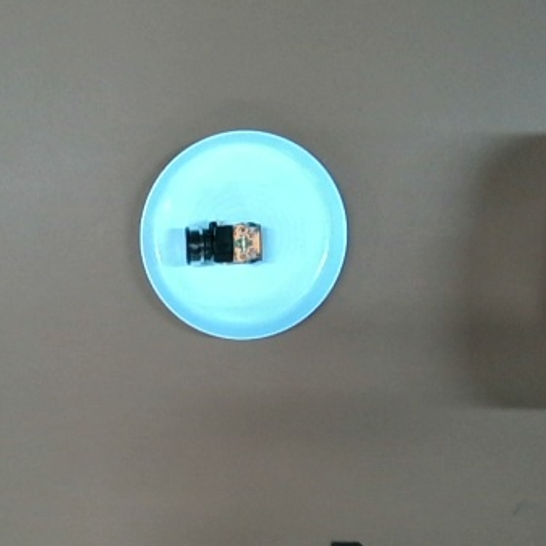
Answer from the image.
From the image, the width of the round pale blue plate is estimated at 186 millimetres.
